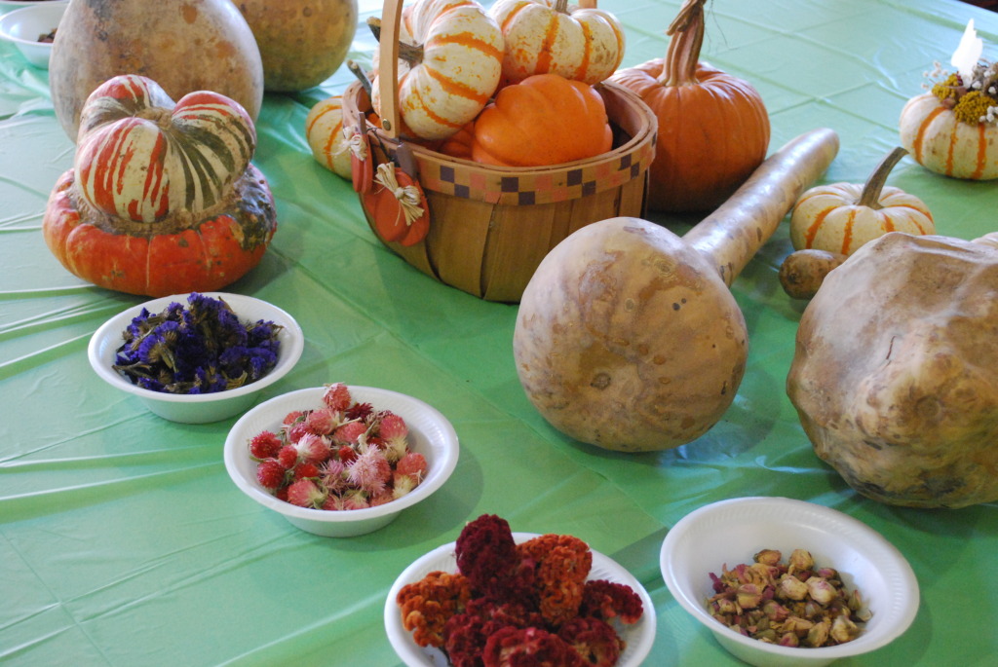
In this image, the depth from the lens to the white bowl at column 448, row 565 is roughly 854 mm.
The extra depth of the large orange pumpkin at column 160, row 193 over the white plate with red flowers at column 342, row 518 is 216 mm.
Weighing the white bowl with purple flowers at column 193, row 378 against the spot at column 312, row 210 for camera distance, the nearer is the white bowl with purple flowers at column 193, row 378.
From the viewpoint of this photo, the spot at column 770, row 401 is 1078 mm away.
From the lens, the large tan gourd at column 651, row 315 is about 928 mm away.
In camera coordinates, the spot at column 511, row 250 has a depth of 1124 mm.
